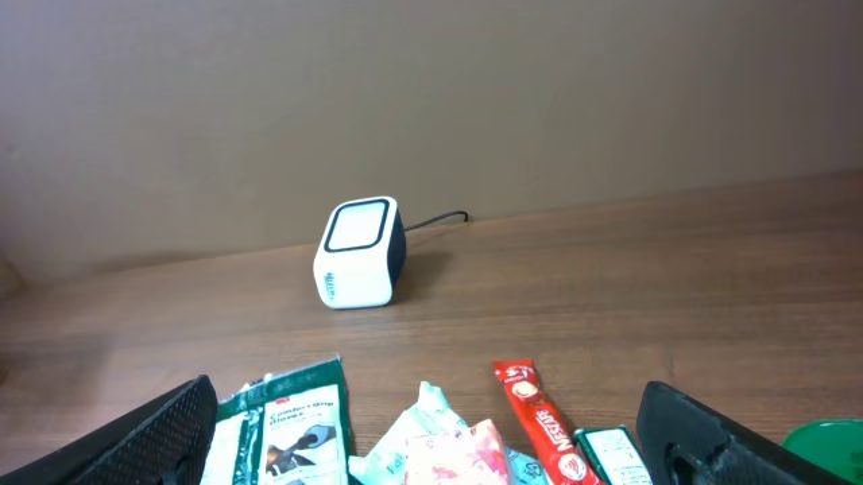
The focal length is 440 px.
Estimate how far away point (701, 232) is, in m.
0.465
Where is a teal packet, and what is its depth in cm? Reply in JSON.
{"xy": [279, 443], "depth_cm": 31.8}
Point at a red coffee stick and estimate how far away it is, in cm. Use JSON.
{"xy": [561, 457], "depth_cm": 24.1}
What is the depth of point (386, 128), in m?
0.600
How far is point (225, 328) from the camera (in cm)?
52.5
